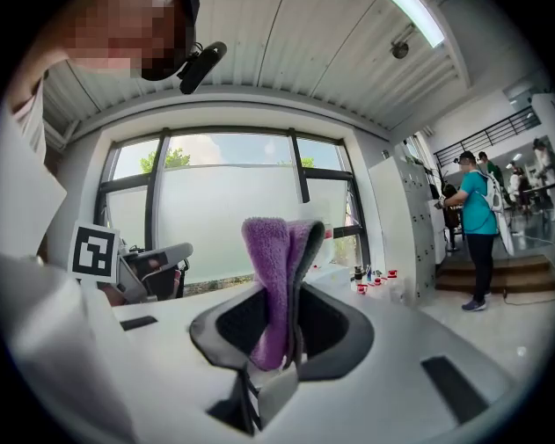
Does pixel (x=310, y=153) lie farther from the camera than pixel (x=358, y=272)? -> Yes
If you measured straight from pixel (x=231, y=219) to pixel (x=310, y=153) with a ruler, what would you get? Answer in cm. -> Straight line: 143 cm.
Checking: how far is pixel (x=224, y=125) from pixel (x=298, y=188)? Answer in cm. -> Best guess: 126 cm.
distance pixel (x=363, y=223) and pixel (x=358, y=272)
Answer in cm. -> ~69 cm
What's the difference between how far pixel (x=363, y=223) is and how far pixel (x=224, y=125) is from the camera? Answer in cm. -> Looks like 27 cm.
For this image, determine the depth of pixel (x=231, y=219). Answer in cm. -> Maybe 135 cm.
